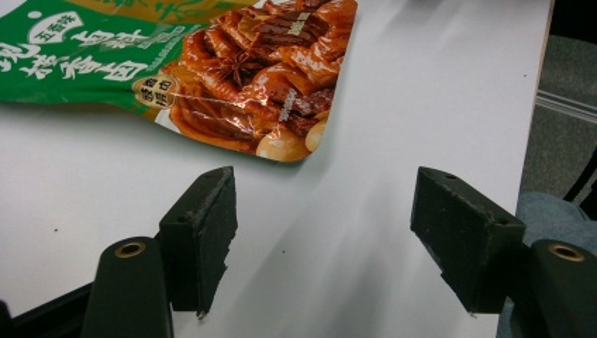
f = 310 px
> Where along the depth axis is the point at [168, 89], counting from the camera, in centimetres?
16.8 centimetres.
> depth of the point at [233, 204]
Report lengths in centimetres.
9.5 centimetres from the camera.
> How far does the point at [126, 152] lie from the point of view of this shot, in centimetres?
Estimated at 15.9 centimetres.
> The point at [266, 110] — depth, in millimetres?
It's about 161 millimetres away.
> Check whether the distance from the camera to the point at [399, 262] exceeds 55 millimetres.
yes
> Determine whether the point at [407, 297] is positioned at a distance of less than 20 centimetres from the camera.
yes
